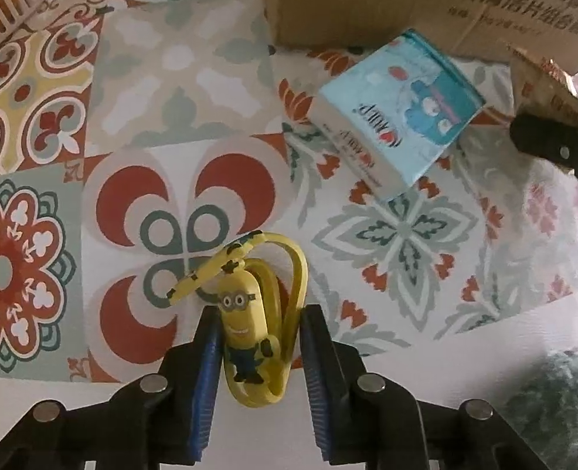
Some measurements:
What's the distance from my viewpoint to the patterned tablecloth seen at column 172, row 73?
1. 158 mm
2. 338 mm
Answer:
1.
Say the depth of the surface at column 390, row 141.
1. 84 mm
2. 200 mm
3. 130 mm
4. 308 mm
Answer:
3.
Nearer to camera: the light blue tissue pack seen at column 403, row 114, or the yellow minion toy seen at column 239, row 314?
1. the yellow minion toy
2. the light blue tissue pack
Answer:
1.
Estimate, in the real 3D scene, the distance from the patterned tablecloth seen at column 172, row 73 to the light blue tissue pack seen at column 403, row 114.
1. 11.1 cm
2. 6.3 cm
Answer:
1.
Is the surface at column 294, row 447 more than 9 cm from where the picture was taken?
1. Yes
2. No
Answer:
1.
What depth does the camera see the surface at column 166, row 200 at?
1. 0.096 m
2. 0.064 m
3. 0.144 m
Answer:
3.
